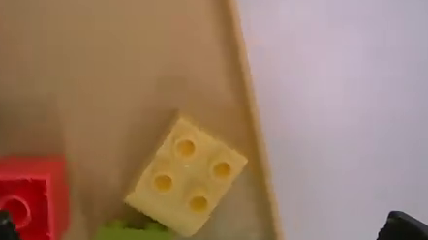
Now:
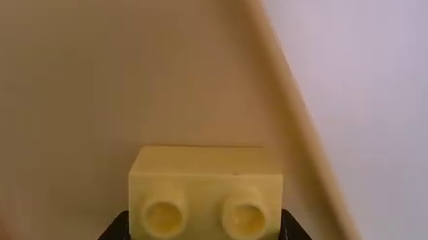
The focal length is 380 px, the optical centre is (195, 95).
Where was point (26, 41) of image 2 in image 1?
[105, 35]
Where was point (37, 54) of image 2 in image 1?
[110, 44]
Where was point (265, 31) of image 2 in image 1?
[243, 59]
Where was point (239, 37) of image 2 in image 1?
[229, 59]
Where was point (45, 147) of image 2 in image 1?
[101, 100]
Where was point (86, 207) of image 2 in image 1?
[117, 140]
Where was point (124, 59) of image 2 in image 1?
[161, 58]
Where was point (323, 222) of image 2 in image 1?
[254, 173]
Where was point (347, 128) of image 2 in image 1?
[277, 123]
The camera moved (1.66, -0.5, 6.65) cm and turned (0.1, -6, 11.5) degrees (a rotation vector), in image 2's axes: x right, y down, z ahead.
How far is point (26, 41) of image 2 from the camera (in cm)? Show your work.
Match in image 1: (105, 35)
Lens distortion: small
Corrected for the turn = (105, 35) rotated by (-0.1, 6, -11.5) degrees = (136, 52)
Shift in x = 136 - 26 = 110 px
Pixels from centre = 136 - 195 = -59 px
Depth = (focal length * move right - pixels from centre * move ahead) / shift = (380 * 1.66 - (-59) * 6.65) / 110 = (630.8 - (-392.35)) / 110 = 1023.15 / 110 = 9.3 cm
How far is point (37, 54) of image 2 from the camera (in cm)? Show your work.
Match in image 1: (110, 44)
Lens distortion: small
Corrected for the turn = (110, 44) rotated by (-0.1, 6, -11.5) degrees = (143, 59)
Shift in x = 143 - 37 = 106 px
Pixels from centre = 143 - 195 = -52 px
Depth = (focal length * move right - pixels from centre * move ahead) / shift = (380 * 1.66 - (-52) * 6.65) / 106 = (630.8 - (-345.8)) / 106 = 976.6 / 106 = 9.2 cm
